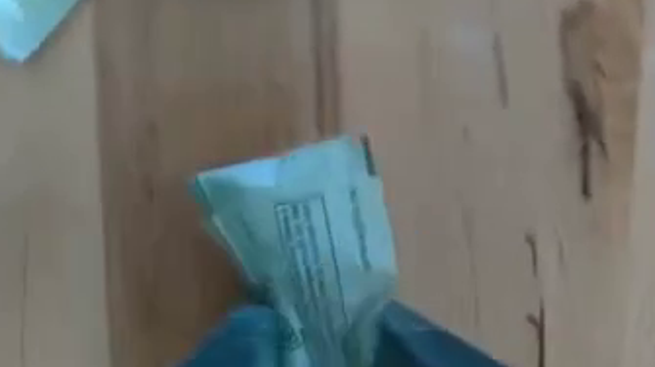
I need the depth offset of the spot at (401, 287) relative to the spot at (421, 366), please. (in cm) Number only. 2.5
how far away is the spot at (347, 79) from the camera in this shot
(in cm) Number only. 10.0
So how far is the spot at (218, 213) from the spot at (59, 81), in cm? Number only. 3.4
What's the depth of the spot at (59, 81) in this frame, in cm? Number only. 9.7
